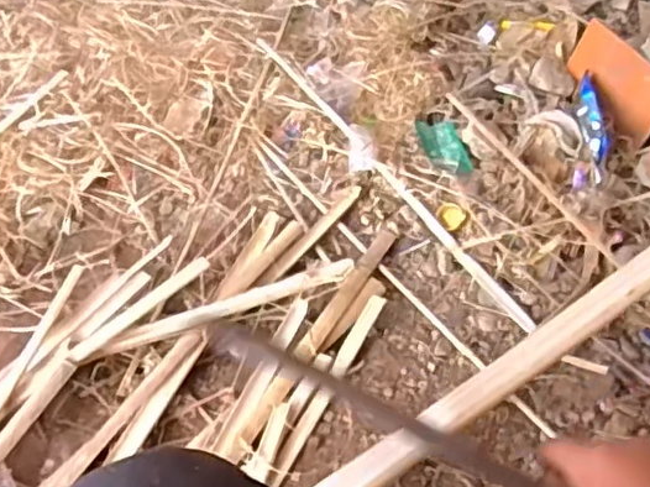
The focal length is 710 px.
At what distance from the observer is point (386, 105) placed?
1129mm

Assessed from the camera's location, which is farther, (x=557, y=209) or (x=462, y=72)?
(x=462, y=72)

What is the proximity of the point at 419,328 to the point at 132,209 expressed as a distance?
498 millimetres

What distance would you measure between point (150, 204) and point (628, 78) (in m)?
0.752

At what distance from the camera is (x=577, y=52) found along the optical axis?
109.7 cm

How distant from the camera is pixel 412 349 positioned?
0.933 meters

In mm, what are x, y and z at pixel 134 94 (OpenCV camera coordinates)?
(-316, -249, 1242)

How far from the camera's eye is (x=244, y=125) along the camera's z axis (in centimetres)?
118.2

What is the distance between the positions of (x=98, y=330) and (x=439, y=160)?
532mm

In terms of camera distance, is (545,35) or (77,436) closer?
(77,436)

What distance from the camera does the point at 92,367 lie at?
0.969 metres

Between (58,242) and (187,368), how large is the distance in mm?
347

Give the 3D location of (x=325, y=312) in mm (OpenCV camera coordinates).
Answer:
(3, 93, 968)

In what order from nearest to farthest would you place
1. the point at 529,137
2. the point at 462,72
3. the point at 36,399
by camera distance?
1. the point at 36,399
2. the point at 529,137
3. the point at 462,72

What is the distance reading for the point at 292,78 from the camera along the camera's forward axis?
1195 mm

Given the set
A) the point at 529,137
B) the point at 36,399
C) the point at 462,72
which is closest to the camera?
the point at 36,399

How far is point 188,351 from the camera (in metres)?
0.961

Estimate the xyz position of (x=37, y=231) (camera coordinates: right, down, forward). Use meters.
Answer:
(-0.436, -0.018, 1.152)

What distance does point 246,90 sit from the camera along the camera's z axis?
1.211 metres

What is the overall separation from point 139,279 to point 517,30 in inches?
29.36

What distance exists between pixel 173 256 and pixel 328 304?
25.9 cm

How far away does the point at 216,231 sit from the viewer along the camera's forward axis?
1.108 meters

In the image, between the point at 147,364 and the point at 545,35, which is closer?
the point at 147,364
